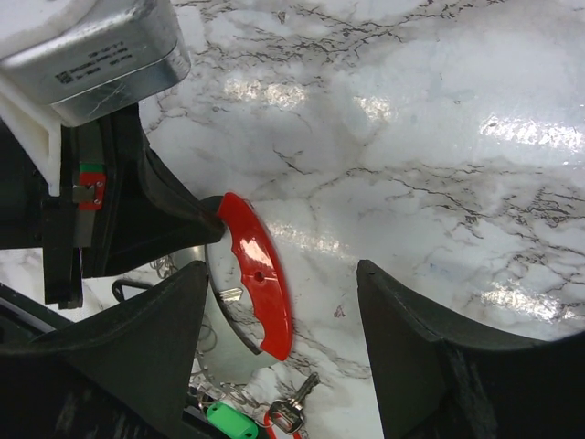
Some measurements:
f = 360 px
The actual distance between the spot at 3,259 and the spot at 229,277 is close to 26.7cm.
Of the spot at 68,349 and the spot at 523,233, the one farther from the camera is the spot at 523,233.
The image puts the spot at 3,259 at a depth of 35.6cm.
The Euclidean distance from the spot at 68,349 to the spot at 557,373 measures 7.3cm.
